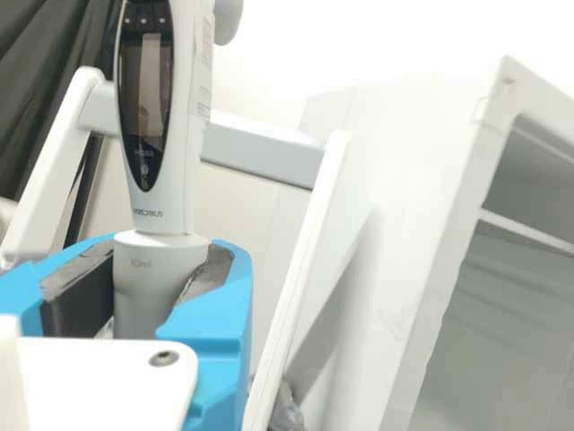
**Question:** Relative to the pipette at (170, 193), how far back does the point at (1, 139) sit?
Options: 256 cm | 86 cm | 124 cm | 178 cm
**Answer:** 86 cm

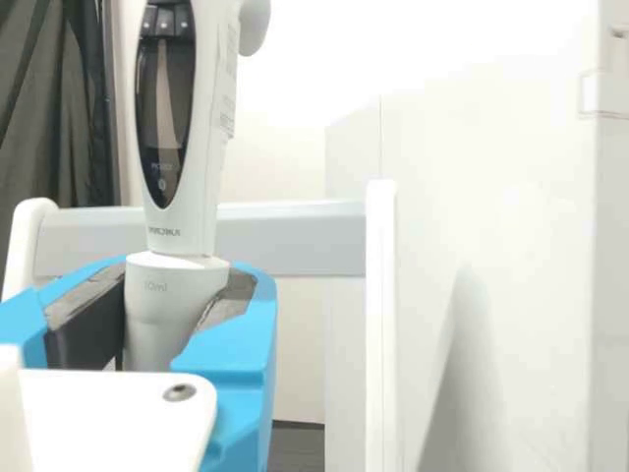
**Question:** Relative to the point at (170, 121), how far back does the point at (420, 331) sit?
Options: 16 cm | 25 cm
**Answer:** 25 cm

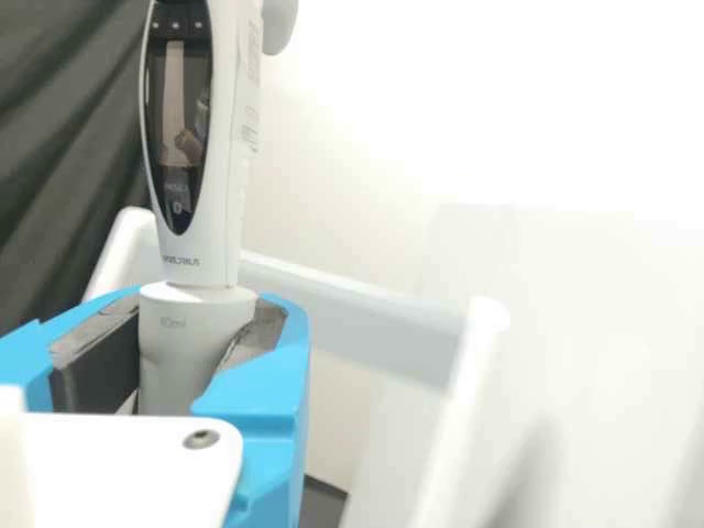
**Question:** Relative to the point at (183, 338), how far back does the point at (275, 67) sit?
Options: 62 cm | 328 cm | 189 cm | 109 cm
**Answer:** 109 cm

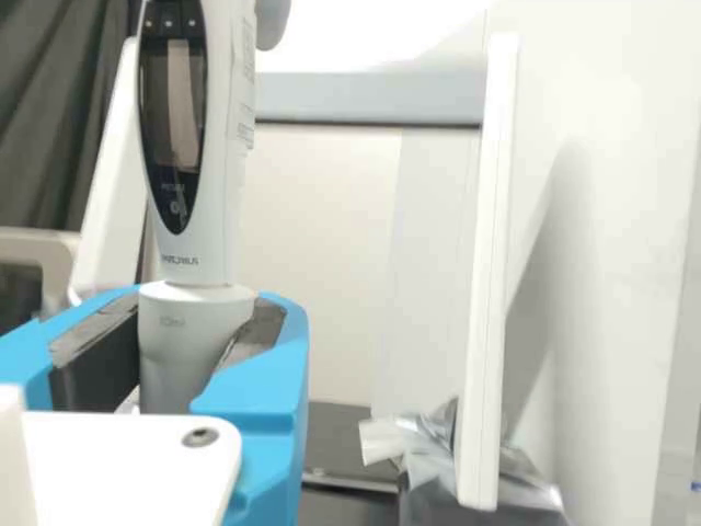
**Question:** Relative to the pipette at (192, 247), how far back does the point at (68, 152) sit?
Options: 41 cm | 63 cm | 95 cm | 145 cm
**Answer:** 95 cm

